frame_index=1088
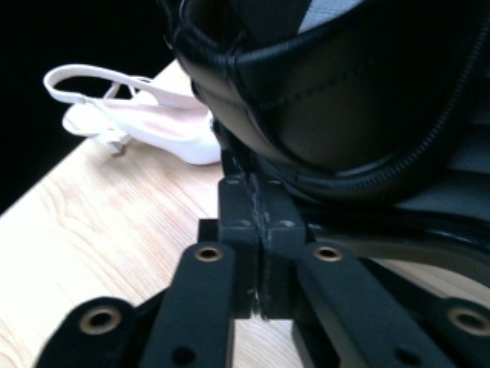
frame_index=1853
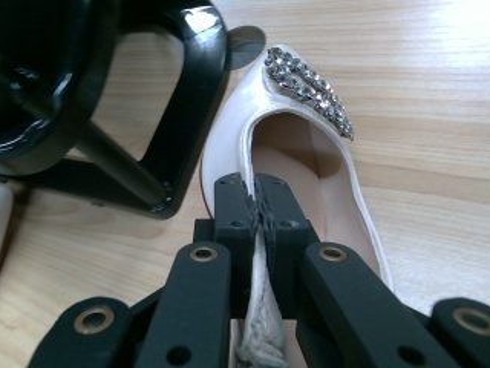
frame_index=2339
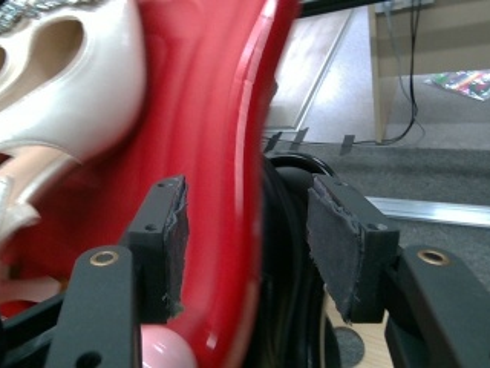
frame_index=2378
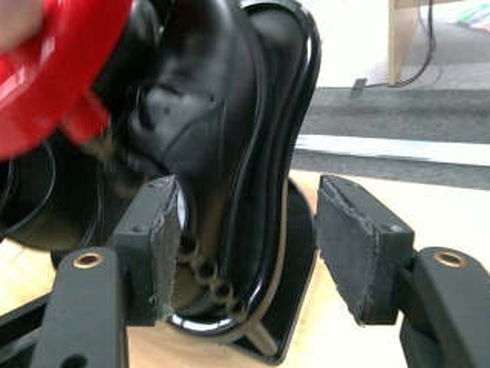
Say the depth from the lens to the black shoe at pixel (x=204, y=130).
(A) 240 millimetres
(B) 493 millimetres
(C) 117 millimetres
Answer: A
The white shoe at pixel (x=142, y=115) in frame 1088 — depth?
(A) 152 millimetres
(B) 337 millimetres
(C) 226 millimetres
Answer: B
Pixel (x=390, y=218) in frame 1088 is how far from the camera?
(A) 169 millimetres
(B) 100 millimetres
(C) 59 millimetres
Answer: B
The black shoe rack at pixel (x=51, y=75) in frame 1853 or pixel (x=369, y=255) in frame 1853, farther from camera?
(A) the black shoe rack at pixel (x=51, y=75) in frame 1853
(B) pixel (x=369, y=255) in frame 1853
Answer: B
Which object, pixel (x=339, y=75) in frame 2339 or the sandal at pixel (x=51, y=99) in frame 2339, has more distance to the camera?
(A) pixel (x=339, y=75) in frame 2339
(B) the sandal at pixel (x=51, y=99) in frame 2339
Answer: A
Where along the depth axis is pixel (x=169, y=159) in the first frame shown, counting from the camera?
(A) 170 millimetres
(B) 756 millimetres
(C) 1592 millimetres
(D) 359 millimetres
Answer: D
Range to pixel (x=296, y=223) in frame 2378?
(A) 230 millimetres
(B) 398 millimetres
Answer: B
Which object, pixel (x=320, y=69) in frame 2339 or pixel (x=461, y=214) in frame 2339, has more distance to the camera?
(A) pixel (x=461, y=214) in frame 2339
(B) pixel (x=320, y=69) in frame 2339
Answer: B
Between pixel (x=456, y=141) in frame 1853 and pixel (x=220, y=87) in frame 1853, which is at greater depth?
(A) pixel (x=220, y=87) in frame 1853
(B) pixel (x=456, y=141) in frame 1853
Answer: A
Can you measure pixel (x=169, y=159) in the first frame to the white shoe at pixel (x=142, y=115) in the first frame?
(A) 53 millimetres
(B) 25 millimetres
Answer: A
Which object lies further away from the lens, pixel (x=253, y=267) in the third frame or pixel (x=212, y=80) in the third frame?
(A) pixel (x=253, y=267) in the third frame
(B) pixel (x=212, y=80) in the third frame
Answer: B
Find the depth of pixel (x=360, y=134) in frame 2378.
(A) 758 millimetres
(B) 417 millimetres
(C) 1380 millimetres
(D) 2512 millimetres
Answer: C
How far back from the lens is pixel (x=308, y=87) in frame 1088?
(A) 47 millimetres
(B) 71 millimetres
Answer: B
